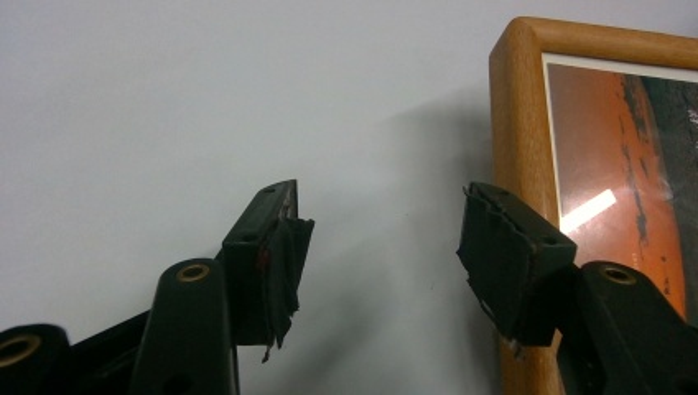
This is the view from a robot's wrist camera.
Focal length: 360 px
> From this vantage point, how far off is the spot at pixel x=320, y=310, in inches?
about 5.3 in
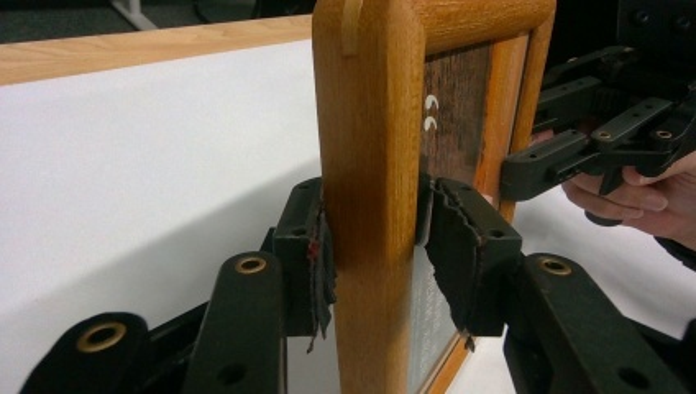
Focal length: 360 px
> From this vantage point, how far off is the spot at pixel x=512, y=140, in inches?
about 6.7 in
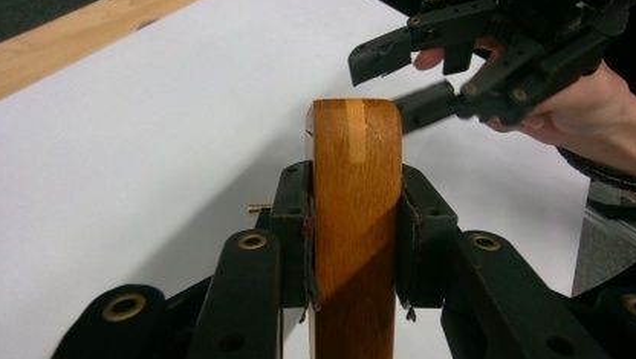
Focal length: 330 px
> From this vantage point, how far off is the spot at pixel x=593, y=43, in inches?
about 6.3 in
